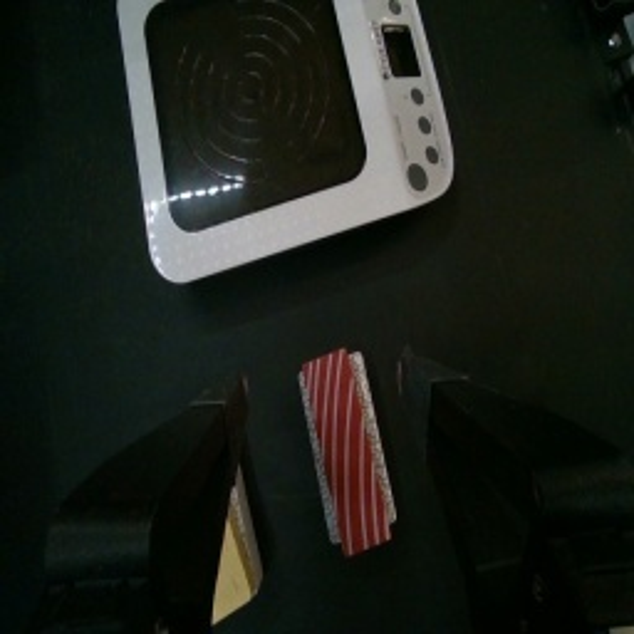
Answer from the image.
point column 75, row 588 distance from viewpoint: 6.9 cm
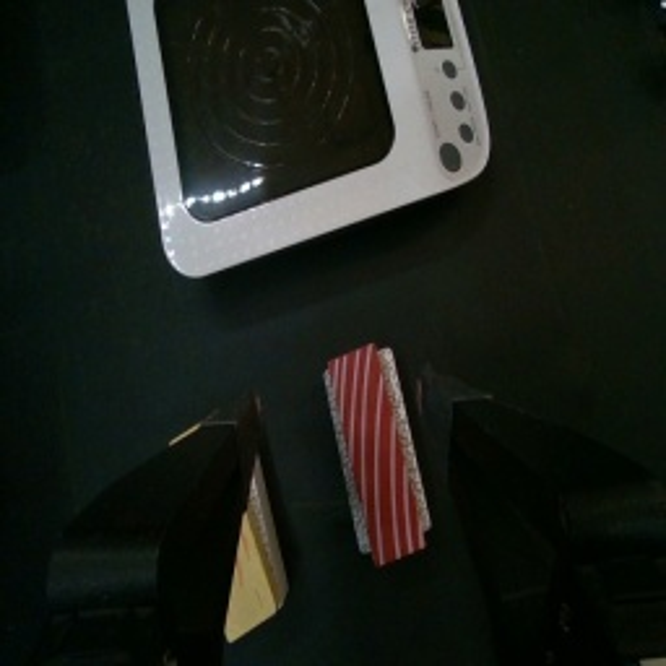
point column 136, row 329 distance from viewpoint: 21.8 cm
